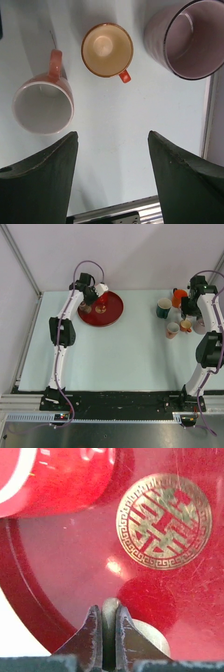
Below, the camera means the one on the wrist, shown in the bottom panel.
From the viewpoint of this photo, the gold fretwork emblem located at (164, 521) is 19.0 centimeters away.
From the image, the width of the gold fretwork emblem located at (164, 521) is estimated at 7.1 centimeters.
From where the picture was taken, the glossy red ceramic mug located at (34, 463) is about 11.5 centimeters away.
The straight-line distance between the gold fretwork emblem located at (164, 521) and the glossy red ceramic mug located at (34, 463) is 10.5 centimeters.
